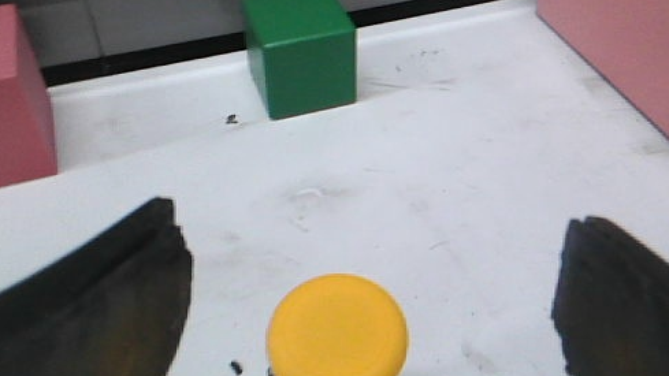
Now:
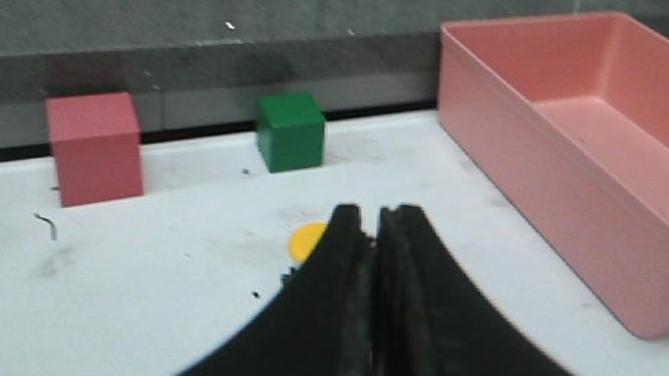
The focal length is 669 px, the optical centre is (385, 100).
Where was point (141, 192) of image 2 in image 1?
[54, 168]
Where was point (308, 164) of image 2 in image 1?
[333, 101]
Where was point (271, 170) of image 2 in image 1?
[273, 114]
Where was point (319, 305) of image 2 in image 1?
on the gripper
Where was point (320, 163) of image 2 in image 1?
[353, 97]
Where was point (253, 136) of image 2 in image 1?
[245, 58]
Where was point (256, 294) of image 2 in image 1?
[238, 368]
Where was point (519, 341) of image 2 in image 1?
on the gripper
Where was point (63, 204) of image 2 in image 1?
out of view
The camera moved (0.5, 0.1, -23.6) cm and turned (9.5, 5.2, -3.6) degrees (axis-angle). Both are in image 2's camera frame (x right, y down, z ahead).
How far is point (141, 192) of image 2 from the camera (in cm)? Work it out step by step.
In image 1: (54, 168)
Lens distortion: small
With the camera's turn undone = (54, 168) rotated by (-9.5, -5.2, 3.6) degrees = (-45, 265)
Shift in x = -45 - 141 = -186 px
Pixels from centre = -45 - 385 = -430 px
Depth = (focal length * move right - pixels from centre * move ahead) / shift = (669 * 0.5 - (-430) * (-23.6)) / (-186) = (334.5 - 10148) / (-186) = -9813.5 / (-186) = 52.8 cm
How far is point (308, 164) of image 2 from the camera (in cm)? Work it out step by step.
In image 1: (333, 101)
Lens distortion: small
With the camera's turn undone = (333, 101) rotated by (-9.5, -5.2, 3.6) degrees = (267, 208)
Shift in y = 208 - 164 = 44 px
Pixels from centre = 208 - 100 = 108 px
Depth = (focal length * move down - pixels from centre * move ahead) / shift = (669 * 0.1 - 108 * (-23.6)) / 44 = (66.9 - (-2548.8)) / 44 = 2615.7 / 44 = 59.4 cm
